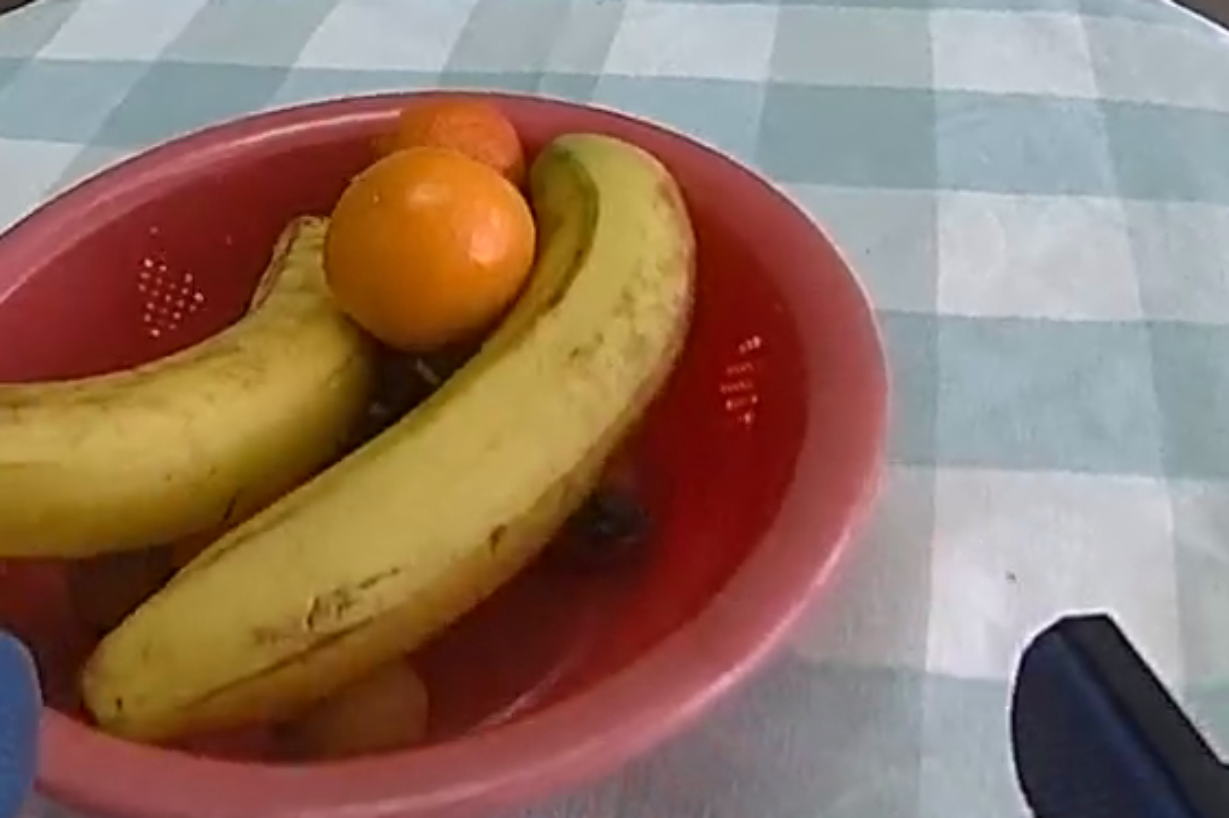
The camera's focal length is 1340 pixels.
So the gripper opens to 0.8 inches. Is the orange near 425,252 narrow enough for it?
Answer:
No.
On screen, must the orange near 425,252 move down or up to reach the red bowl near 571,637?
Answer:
Down.
